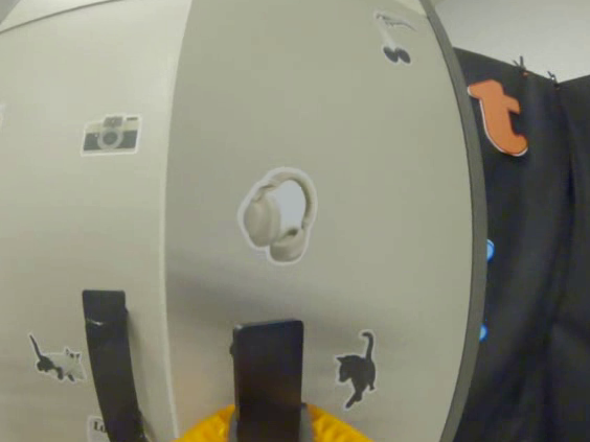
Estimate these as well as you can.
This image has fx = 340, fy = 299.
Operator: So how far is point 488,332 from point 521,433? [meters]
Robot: I'd say 0.686 meters.
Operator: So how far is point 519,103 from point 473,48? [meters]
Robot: I'd say 0.482 meters.
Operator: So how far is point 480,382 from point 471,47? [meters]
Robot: I'd say 1.659 meters.
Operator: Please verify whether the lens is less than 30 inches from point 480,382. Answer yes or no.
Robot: no
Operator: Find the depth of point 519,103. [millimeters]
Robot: About 1052 millimeters from the camera.
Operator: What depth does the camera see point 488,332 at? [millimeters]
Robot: 958 millimeters.
